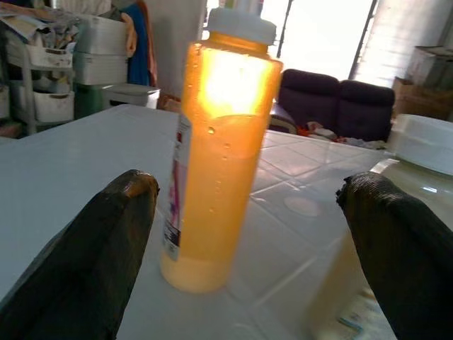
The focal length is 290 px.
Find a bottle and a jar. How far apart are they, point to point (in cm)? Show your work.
Bottle: at (219, 155), depth ≈ 16.2 cm
Jar: at (425, 142), depth ≈ 12.4 cm
Difference in the image plane ≈ 9.1 cm
Depth difference = 16.2 - 12.4 = 3.8 cm
Distance = sqrt(difference in the image plane^2 + depth difference^2) = sqrt(9.1^2 + 3.8^2) = 9.9 cm
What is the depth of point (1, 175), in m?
0.28
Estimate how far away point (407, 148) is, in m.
0.13
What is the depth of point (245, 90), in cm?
15.1
